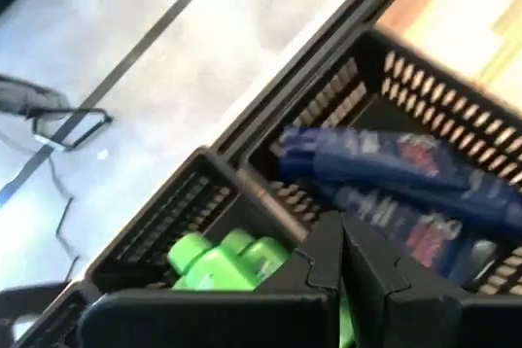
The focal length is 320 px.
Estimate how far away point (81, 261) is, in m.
1.28
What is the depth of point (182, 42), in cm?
139.1
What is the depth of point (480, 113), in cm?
16.0
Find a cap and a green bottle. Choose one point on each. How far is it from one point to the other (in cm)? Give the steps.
Cap: pixel (191, 246), depth ≈ 18.0 cm
Green bottle: pixel (211, 269), depth ≈ 17.2 cm
Difference in the image plane ≈ 1.8 cm
Depth difference = 18.0 - 17.2 = 0.8 cm
Total distance = √(difference in the image plane² + depth difference²) = √(1.8² + 0.8²) = 2.0 cm
